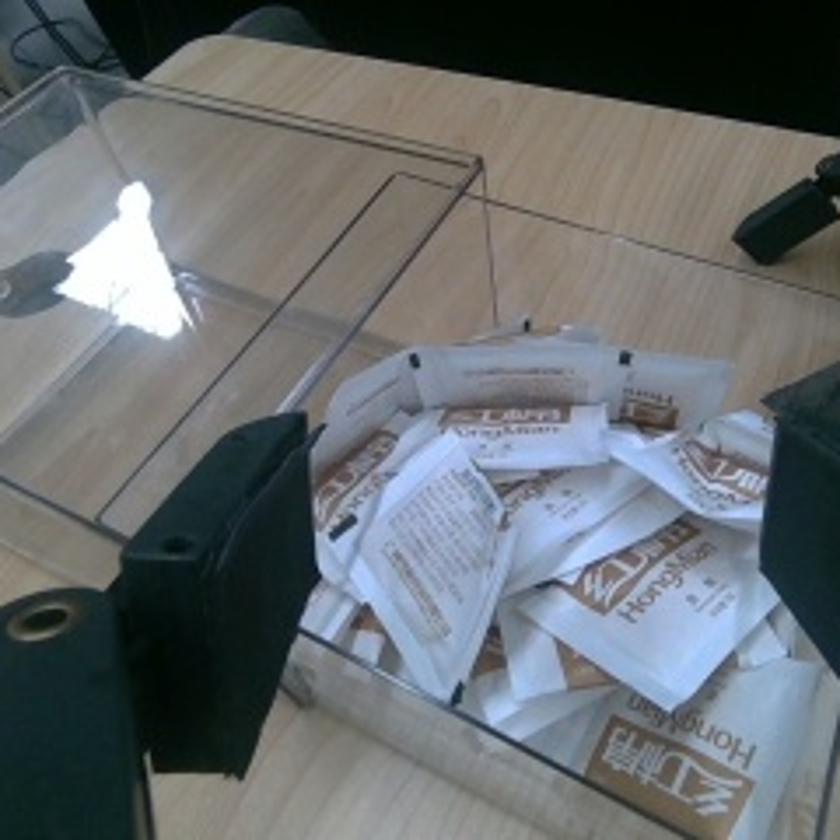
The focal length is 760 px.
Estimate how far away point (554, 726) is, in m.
0.19
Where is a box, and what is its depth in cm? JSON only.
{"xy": [85, 208], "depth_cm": 32.8}
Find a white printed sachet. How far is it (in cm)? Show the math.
Location: (656, 610)
Edge pixels: (614, 553), (725, 655)
Apparent span = √((725 - 614)² + (655 - 553)²) = 151 px
True span ≈ 3.9 cm
Depth = focal length · true span / apparent span = 760 · 3.9 / 151 = 19.6 cm
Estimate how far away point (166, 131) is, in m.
0.30
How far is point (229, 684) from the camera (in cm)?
7.3
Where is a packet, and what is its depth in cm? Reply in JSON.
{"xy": [698, 761], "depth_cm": 18.0}
